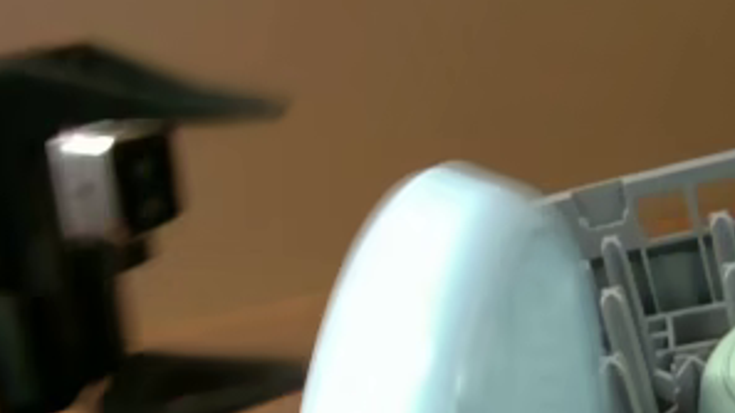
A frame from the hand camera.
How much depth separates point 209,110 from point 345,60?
~38 cm

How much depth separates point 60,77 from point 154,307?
~54 cm

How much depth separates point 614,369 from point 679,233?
~12 cm

